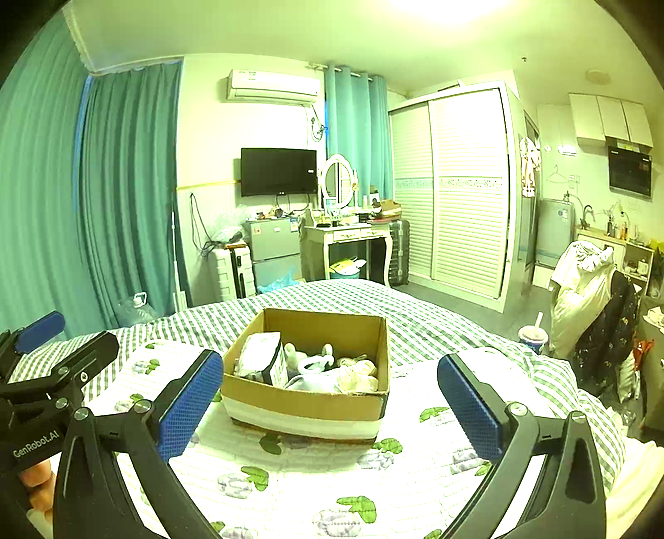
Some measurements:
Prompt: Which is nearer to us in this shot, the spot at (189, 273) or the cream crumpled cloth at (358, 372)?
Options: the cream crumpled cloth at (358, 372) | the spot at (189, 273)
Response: the cream crumpled cloth at (358, 372)

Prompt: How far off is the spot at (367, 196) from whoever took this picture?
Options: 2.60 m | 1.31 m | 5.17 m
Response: 2.60 m

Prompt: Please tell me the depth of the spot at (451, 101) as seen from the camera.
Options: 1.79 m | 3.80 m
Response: 1.79 m

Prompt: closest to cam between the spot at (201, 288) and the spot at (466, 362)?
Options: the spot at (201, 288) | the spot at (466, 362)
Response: the spot at (466, 362)

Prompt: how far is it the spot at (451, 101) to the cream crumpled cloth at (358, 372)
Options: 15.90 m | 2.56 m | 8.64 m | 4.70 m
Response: 2.56 m

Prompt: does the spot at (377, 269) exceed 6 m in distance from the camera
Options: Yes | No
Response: No

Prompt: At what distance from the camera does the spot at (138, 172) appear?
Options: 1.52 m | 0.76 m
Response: 1.52 m

